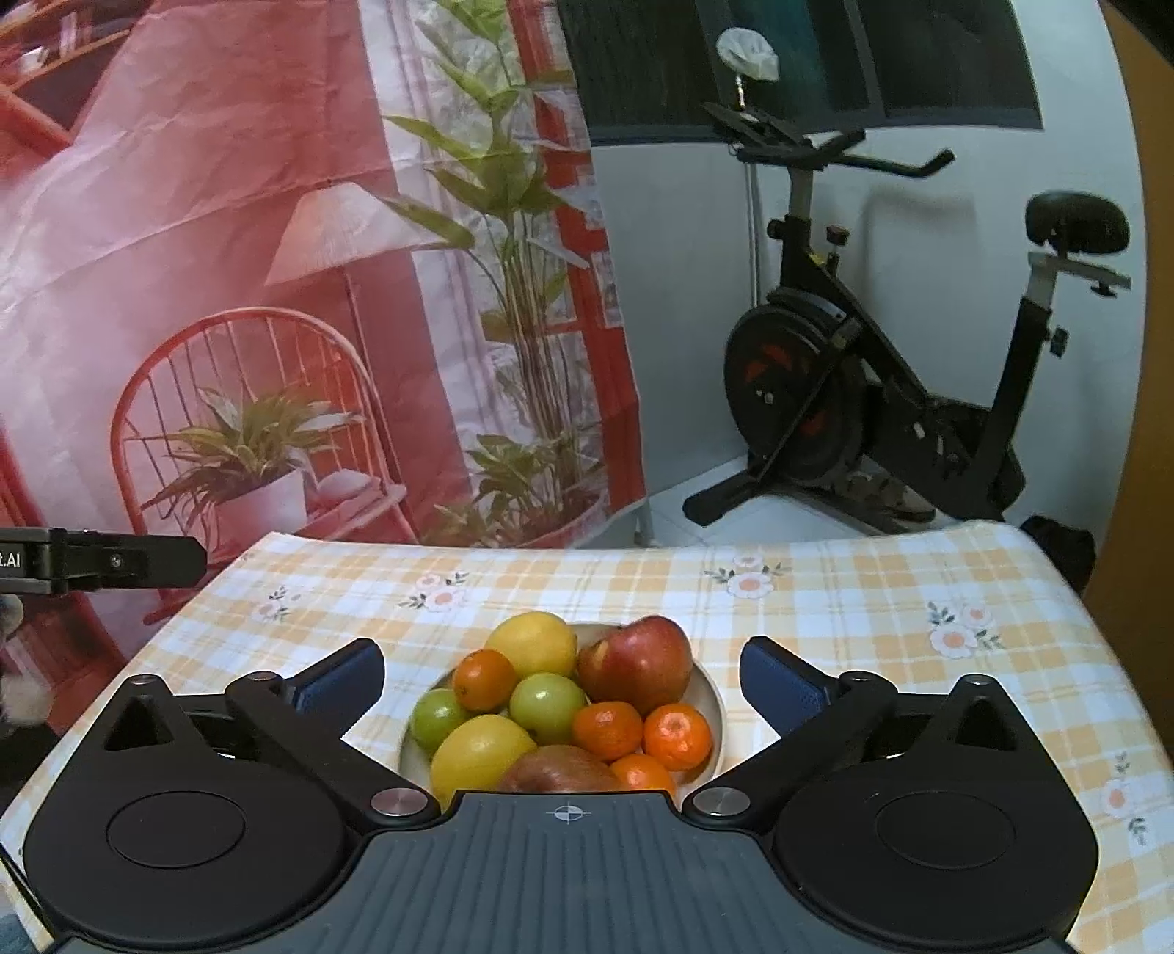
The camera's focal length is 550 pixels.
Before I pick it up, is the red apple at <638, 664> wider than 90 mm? no
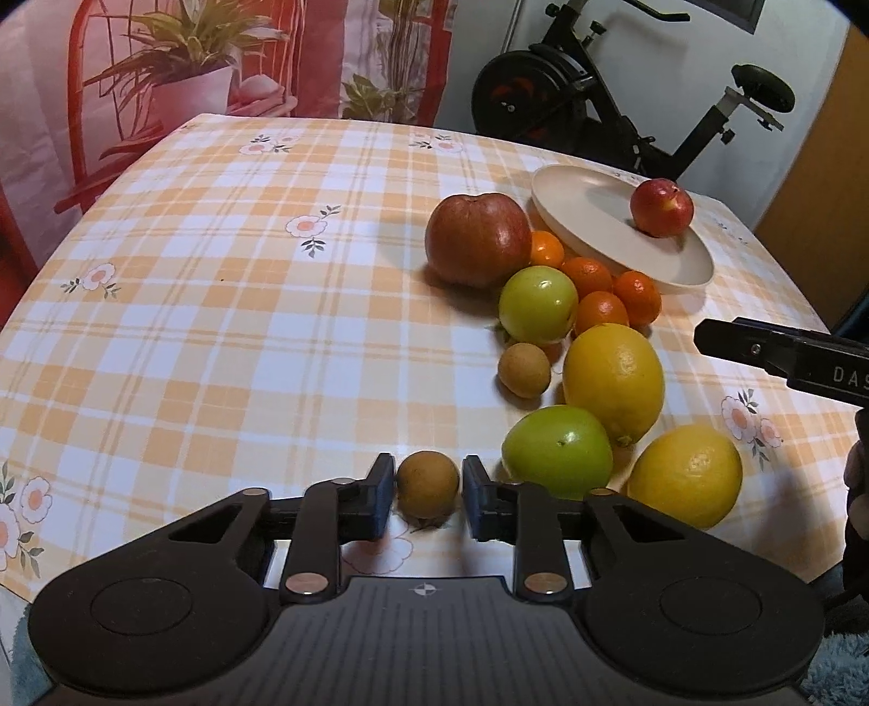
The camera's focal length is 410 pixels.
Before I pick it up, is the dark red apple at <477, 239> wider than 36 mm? yes
